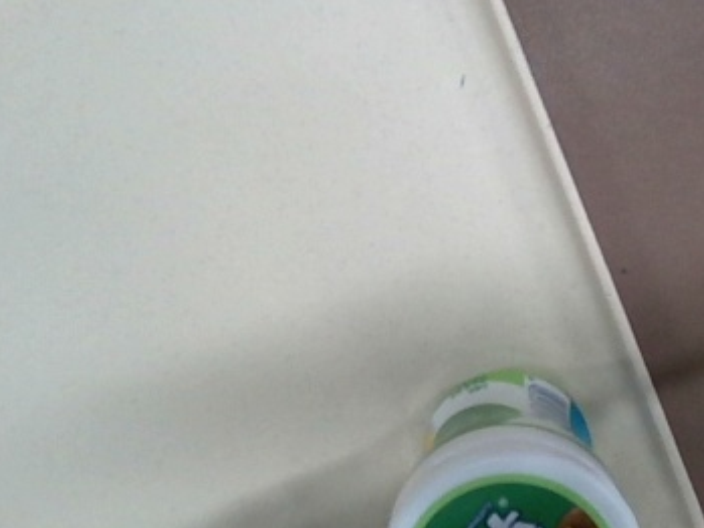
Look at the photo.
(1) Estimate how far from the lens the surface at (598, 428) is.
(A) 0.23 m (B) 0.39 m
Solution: A
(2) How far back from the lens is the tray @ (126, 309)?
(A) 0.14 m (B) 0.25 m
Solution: B
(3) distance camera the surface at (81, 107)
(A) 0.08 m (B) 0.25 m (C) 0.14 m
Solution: B
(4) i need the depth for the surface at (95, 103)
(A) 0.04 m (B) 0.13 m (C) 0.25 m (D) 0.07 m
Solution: C
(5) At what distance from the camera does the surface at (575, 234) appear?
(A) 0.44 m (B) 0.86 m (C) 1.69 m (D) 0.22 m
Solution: D
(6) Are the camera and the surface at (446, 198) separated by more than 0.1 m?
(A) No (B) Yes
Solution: B
